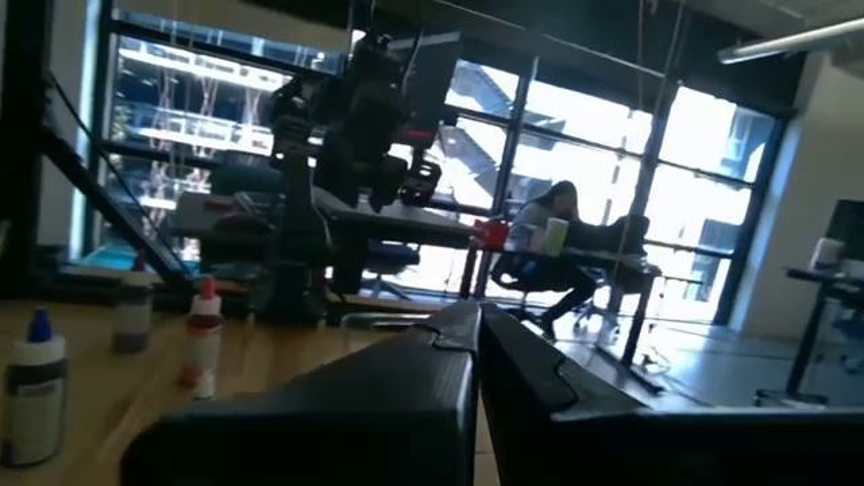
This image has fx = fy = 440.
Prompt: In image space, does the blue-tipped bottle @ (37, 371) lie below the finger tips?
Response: Yes.

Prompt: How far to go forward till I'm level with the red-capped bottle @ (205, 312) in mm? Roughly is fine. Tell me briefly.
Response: 316 millimeters from the fingertips.

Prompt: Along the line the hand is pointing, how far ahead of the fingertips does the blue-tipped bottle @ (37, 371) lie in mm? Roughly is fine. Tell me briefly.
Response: 169 millimeters ahead.

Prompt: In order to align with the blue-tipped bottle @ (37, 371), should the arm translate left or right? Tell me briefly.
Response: Going by the photo, left.

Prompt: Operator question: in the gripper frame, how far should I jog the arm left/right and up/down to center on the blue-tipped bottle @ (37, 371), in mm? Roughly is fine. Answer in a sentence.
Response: Go 309 millimeters to the left and 146 millimeters down.

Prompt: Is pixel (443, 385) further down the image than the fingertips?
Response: Yes.

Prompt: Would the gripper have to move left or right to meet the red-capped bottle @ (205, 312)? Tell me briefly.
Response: Should be left.

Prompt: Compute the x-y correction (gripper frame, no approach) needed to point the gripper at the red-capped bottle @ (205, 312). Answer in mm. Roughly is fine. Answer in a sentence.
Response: In gripper coordinates, pointing the fingers straight at the red-capped bottle @ (205, 312) calls for a shift of 264 millimeters to the left and 180 millimeters down.

